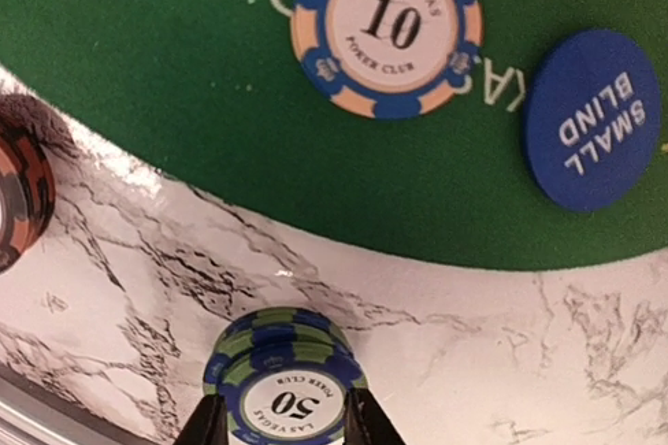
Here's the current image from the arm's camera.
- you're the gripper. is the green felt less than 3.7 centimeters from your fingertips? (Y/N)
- N
